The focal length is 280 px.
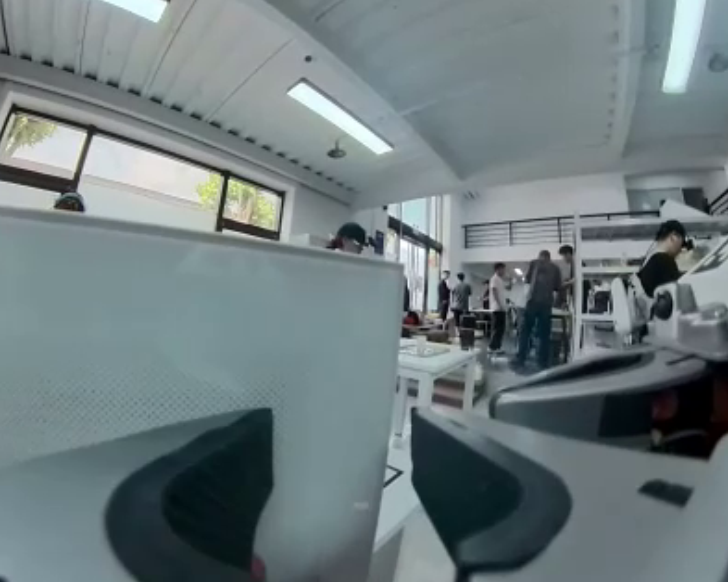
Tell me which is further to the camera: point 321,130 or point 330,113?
point 321,130

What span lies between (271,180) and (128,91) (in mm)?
1946

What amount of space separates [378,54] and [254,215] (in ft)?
8.12

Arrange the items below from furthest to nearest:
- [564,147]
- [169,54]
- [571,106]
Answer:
[564,147] → [571,106] → [169,54]

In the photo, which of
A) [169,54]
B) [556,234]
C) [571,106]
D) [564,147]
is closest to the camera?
[169,54]

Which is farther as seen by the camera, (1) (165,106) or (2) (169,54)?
(1) (165,106)

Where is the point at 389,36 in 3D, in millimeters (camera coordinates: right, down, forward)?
(212, -1759, 1518)

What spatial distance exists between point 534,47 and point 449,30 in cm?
66.6

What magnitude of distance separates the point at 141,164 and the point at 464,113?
332.5cm

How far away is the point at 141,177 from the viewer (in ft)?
7.46

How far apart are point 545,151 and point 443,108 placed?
1.48 m

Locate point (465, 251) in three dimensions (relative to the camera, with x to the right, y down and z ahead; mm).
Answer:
(2065, -793, 5491)

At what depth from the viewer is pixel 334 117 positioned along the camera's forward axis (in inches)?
78.29

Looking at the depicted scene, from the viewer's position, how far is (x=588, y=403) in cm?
10.0

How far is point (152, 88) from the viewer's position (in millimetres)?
1806

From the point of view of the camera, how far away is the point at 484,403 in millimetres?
2763

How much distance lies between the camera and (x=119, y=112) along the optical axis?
5.914ft

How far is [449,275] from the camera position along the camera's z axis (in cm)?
512.0

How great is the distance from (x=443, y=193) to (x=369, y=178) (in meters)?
1.13

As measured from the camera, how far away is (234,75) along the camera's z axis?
1.84 metres

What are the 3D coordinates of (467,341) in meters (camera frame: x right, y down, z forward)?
(0.638, 0.315, 1.673)

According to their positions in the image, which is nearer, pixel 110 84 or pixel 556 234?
pixel 110 84

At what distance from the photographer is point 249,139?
2870 mm
